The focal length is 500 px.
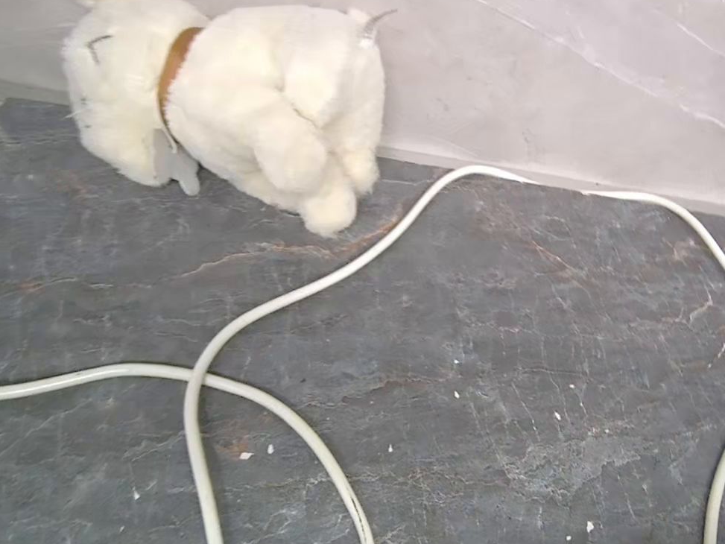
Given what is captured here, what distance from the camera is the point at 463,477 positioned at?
30.1 cm

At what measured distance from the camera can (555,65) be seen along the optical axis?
0.421 metres

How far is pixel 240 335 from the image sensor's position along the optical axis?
35.9 cm

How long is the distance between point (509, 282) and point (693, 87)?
0.772 ft

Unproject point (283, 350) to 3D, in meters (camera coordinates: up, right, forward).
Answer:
(-0.051, -0.051, 0.354)

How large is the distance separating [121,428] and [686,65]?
1.618 ft

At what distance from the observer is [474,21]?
411mm

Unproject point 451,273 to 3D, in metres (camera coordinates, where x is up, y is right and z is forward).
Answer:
(-0.001, 0.074, 0.399)

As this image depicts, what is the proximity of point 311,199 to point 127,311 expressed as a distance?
14.4cm

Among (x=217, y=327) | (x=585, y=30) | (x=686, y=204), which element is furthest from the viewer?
(x=686, y=204)

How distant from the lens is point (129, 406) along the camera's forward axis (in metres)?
0.329

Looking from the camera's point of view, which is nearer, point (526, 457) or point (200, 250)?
point (526, 457)

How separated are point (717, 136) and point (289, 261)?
40.7 cm

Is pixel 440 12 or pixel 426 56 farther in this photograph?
pixel 426 56

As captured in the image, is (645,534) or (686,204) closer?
(645,534)

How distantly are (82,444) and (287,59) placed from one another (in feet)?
0.838

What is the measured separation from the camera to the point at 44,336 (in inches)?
14.06

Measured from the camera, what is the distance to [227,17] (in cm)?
38.8

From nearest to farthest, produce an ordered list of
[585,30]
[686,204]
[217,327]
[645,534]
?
1. [645,534]
2. [217,327]
3. [585,30]
4. [686,204]

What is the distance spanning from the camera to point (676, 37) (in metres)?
0.385

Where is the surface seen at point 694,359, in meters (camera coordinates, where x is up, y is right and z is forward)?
(-0.065, 0.265, 0.356)

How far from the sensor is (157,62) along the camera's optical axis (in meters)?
0.388

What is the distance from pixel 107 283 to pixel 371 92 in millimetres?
225
